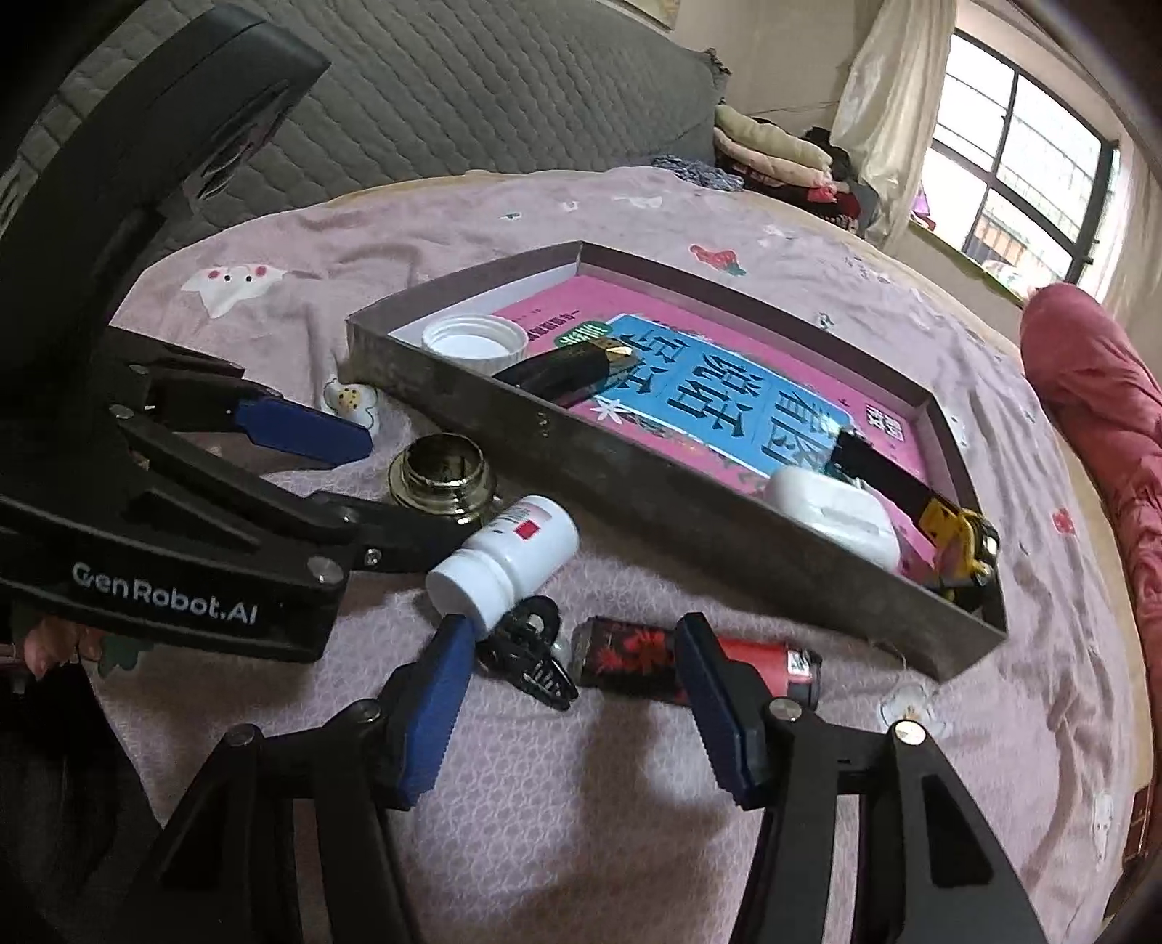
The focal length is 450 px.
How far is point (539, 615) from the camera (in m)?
0.127
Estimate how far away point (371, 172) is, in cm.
50.6
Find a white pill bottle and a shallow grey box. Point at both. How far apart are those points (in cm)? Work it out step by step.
White pill bottle: pixel (510, 558), depth ≈ 12.4 cm
Shallow grey box: pixel (760, 552), depth ≈ 13.4 cm
Offset across the image ≈ 7.7 cm
Depth offset = 13.4 - 12.4 = 1.0 cm
Total distance = sqrt(offset across the image^2 + depth offset^2) = sqrt(7.7^2 + 1.0^2) = 7.8 cm
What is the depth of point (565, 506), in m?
0.165
